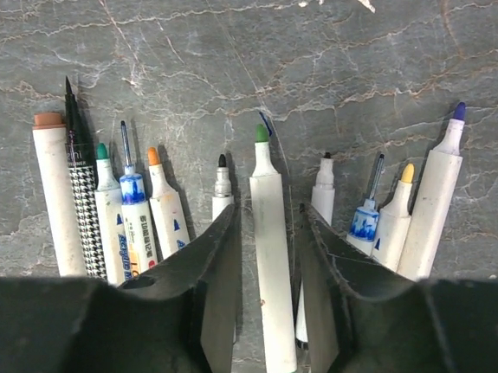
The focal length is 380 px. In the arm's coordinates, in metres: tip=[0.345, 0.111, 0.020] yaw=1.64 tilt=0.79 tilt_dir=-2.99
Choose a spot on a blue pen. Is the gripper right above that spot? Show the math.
Blue pen: at (361, 236)
Going straight down, the gripper lands at: (270, 211)
Error right in the picture ≈ 0.036 m
Error up in the picture ≈ -0.011 m
Picture right, in the arm's axes = (cos(yaw), sin(yaw)) = (cos(1.64), sin(1.64)) = (-0.069, 0.998)
Picture up, in the arm's axes = (-sin(yaw), cos(yaw)) = (-0.998, -0.069)
Move = error right × picture right + error up × picture up = 0.036 × (-0.069, 0.998) + (-0.011) × (-0.998, -0.069) = (0.008, 0.037) m
New position = tip + move = (0.345, 0.111) + (0.008, 0.037) = (0.353, 0.148) m
Length of the move = √(0.008² + 0.037²) = 0.038 m
Lined up (within 0.02 m)? 0.038 ≥ 0.02, so no
